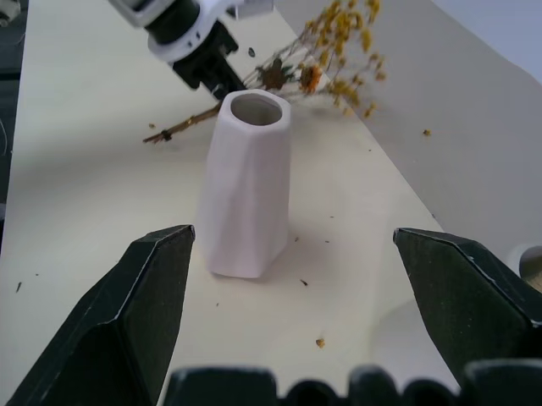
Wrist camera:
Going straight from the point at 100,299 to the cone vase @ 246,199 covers 0.155 m.
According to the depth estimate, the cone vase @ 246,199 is 0.214 m from the camera.
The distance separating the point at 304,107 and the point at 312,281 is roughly 0.249 m.
